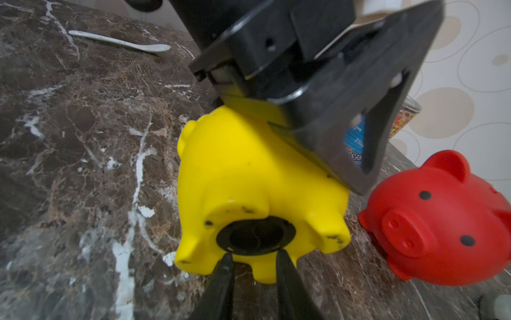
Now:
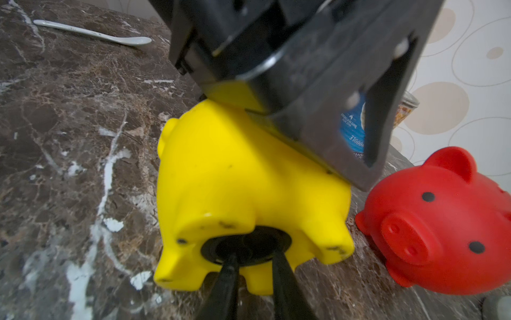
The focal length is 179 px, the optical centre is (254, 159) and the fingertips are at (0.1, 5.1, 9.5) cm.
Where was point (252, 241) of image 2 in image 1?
[261, 231]
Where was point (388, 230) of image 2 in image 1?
[388, 225]
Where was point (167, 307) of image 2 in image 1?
[193, 281]
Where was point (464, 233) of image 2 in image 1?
[456, 228]
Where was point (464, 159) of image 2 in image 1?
[459, 161]
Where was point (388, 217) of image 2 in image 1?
[389, 213]
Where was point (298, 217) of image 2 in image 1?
[303, 210]
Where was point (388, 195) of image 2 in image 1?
[389, 193]
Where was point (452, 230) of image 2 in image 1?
[446, 225]
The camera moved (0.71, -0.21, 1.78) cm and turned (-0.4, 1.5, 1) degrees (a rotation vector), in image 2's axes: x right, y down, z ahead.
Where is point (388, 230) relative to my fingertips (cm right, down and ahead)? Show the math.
In image 1: (388, 225)
Lens distortion: small
Corrected for the turn = (388, 225) rotated by (0.4, -1.5, -1) degrees = (382, 220)
Parallax in y = 220 − 230 = -10 px
Pixels from centre = 220 − 159 = 61 px
Depth = (focal length × move down − pixels from centre × move ahead) ÷ parallax = (179 × (-0.21) − 61 × 1.78) ÷ (-10) = (-37.59 − 108.58) ÷ (-10) = -146.17 ÷ (-10) = 14.6 cm
Right of the camera ≈ 11.0 cm
Down from the camera ≈ 5.4 cm
Offset = (right, down, depth) − fingertips = (11.0, 5.4, 14.6) − (0.1, 5.1, 9.5) = (10.9, 0.3, 5.1) cm
If I closed now, would that point be between the fingertips? no
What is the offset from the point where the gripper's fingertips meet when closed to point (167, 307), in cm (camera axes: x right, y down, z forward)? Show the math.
In image 1: (193, 281)
Lens distortion: small
Corrected for the turn = (193, 281) rotated by (0.4, -1.5, -1) degrees = (190, 281)
Parallax in y = 281 − 307 = -26 px
Pixels from centre = 281 − 159 = 122 px
Depth = (focal length × move down − pixels from centre × move ahead) ÷ parallax = (179 × (-0.21) − 122 × 1.78) ÷ (-26) = (-37.59 − 217.16) ÷ (-26) = -254.75 ÷ (-26) = 9.8 cm
Right of the camera ≈ -4.8 cm
Down from the camera ≈ 7.6 cm
Offset = (right, down, depth) − fingertips = (-4.8, 7.6, 9.8) − (0.1, 5.1, 9.5) = (-4.9, 2.5, 0.3) cm
If I closed now, would that point be between the fingertips? no
